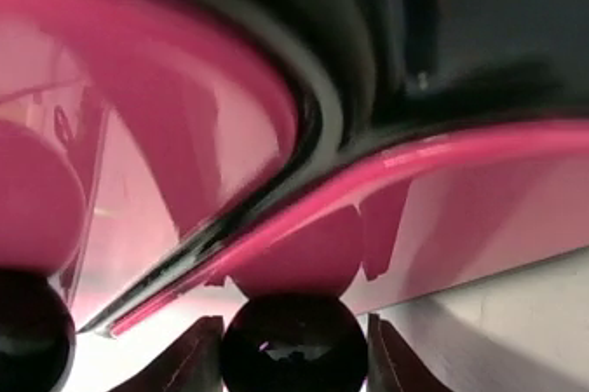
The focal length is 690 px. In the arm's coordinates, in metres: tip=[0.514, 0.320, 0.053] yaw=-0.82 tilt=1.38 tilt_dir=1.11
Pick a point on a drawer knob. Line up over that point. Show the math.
Drawer knob: at (293, 361)
Going straight down, the gripper lands at: (297, 333)
Gap right in the picture ≈ 0.016 m
Gap up in the picture ≈ -0.008 m
Picture right, in the arm's axes = (cos(yaw), sin(yaw)) = (cos(-0.82), sin(-0.82)) = (0.682, -0.731)
Picture up, in the arm's axes = (-sin(yaw), cos(yaw)) = (0.731, 0.682)
Move = gap right × picture right + gap up × picture up = 0.016 × (0.682, -0.731) + (-0.008) × (0.731, 0.682) = (0.005, -0.017) m
Target = tip + move = (0.514, 0.320) + (0.005, -0.017) = (0.519, 0.303) m
Distance to move = √(0.005² + (-0.017)²) = 0.018 m
Lined up before moving (within 0.02 m)? 0.018 < 0.02, so yes
